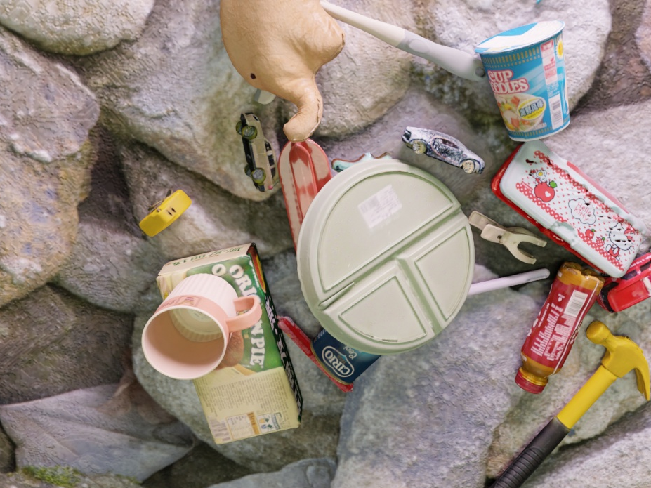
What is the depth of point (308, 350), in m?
0.82
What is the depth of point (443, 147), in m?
0.74
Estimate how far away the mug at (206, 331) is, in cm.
69.8
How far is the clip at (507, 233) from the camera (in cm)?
80.0
